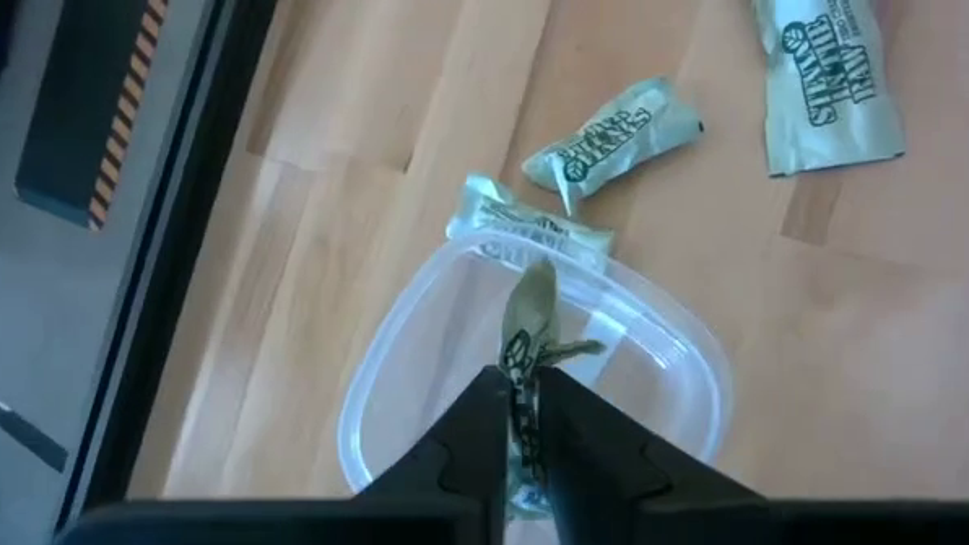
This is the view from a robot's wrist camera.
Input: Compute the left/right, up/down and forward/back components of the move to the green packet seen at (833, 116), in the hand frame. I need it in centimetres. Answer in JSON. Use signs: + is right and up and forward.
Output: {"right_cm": 9.2, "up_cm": 5.3, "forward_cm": 6.1}
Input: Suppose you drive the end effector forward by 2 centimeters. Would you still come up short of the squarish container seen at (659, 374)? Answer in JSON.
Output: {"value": true}
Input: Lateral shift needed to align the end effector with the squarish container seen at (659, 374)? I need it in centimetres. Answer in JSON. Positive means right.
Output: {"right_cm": 4.8}
